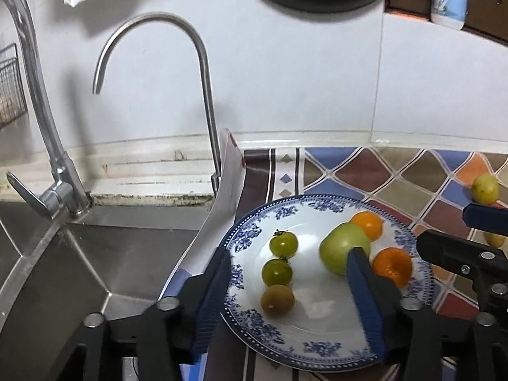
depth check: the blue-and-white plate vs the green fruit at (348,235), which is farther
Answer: the green fruit
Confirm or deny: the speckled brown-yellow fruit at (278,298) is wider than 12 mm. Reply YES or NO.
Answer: YES
